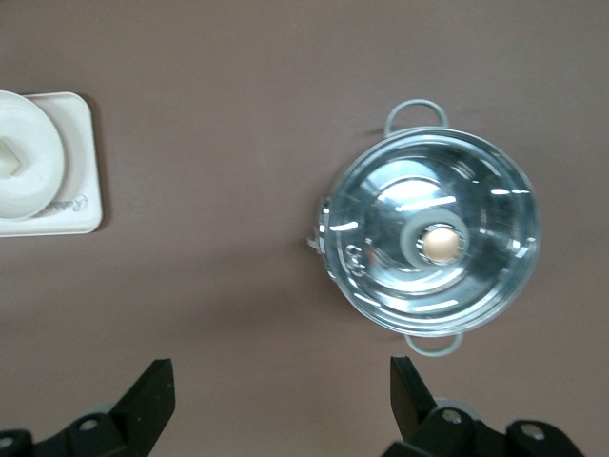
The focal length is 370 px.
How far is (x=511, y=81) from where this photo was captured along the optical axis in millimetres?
514

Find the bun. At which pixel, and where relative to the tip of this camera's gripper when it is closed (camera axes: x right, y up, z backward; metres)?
[9,157], offset (-0.461, 0.175, -0.414)

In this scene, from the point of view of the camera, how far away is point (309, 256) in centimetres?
57.2

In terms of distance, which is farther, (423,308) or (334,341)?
(334,341)

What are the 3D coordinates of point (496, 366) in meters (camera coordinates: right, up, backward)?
(0.296, -0.212, -0.570)

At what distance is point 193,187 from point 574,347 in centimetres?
63.4

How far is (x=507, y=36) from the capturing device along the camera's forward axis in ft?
1.66

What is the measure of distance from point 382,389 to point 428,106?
0.44 meters

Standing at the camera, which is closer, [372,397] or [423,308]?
[423,308]

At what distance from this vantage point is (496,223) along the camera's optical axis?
18.16 inches

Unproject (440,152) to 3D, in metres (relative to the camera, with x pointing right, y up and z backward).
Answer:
(0.166, 0.096, -0.459)

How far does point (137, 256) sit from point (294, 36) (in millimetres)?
419

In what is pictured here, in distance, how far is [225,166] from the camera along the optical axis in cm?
56.5

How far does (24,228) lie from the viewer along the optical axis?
0.60 m

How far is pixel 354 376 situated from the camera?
1.943 feet

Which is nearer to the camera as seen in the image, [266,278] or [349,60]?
[349,60]

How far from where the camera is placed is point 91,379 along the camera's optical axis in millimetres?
631

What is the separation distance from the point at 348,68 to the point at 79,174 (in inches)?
17.71
